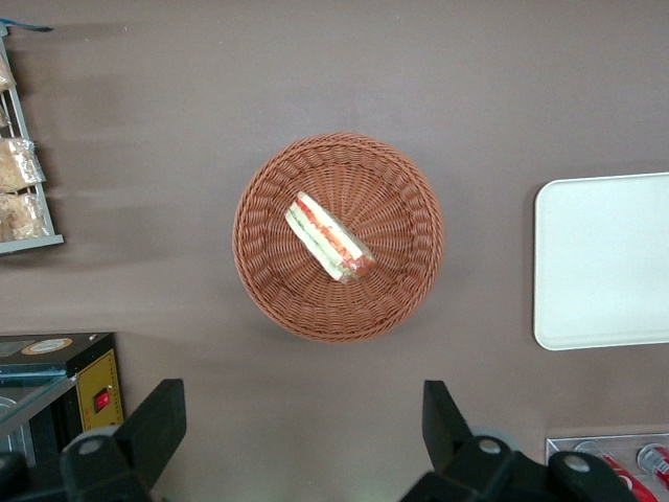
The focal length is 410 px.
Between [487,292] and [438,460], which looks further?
[487,292]

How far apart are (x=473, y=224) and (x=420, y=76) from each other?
229mm

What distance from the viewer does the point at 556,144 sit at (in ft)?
1.953

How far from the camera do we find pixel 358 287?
2.025ft

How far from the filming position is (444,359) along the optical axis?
0.650 meters

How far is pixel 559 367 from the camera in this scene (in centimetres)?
65.1

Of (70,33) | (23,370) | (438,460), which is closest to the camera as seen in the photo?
(438,460)

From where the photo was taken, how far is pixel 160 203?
0.610 metres

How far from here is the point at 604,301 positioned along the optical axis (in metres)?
0.632

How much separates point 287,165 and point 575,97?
0.427 m

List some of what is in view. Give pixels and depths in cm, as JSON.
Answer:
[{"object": "round reddish-brown basket", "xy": [404, 274], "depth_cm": 60.4}, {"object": "sandwich", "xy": [329, 238], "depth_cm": 51.2}, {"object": "cream tray", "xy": [607, 260], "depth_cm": 62.1}]

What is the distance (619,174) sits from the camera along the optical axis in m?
0.602

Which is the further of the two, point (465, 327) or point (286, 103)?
point (465, 327)

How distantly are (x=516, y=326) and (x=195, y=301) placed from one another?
50.8 centimetres

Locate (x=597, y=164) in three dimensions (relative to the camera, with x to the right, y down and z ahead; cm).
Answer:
(38.7, -13.7, 59.9)

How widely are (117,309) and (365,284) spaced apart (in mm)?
392

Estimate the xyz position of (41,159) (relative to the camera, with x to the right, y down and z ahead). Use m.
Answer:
(-0.441, -0.144, 0.600)

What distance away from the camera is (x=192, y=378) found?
2.153ft
